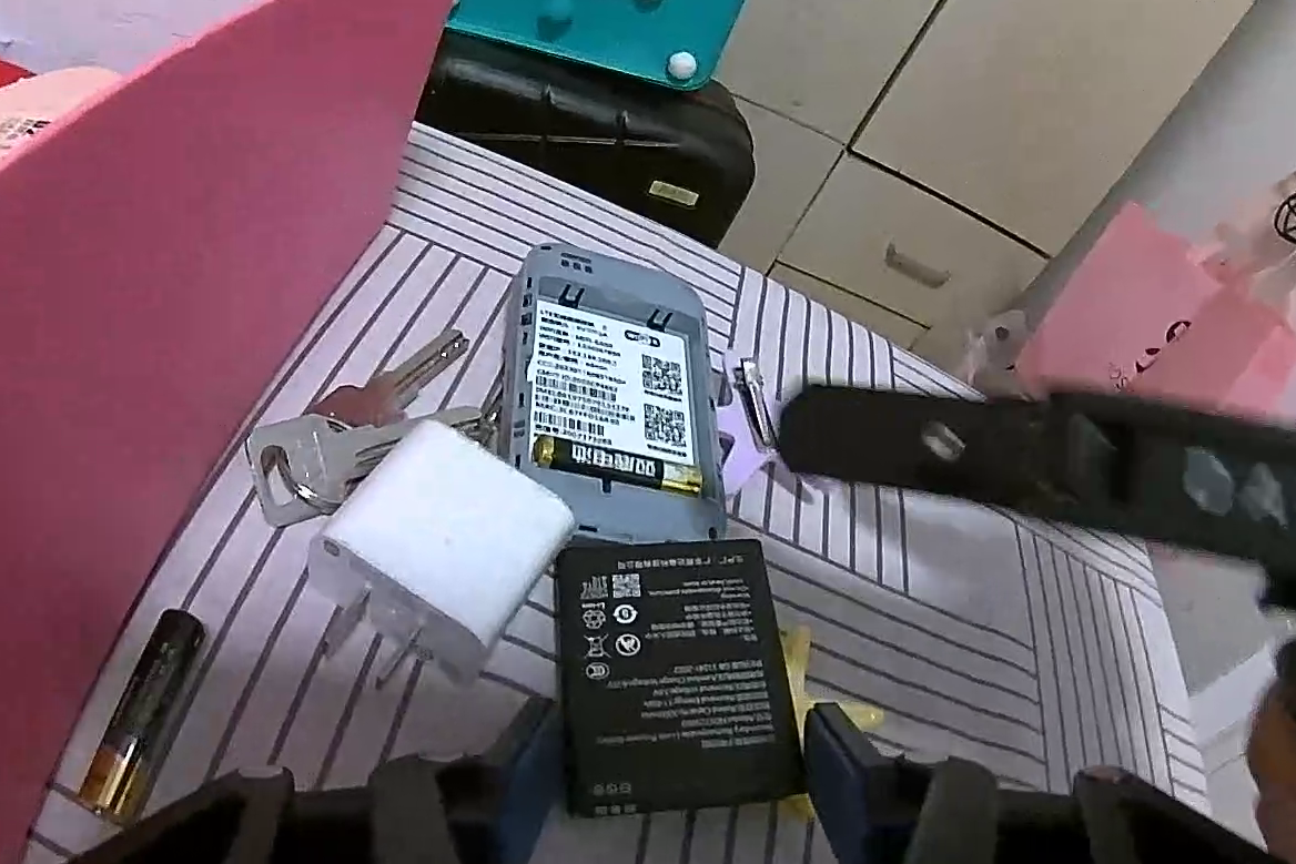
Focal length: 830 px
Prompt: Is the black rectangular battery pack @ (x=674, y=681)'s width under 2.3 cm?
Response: No.

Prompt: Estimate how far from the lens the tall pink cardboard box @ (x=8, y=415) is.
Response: 7.2 cm.

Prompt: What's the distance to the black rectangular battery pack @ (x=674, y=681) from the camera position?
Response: 17.2 cm.

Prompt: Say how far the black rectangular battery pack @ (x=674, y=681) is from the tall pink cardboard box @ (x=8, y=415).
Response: 13.4 cm.

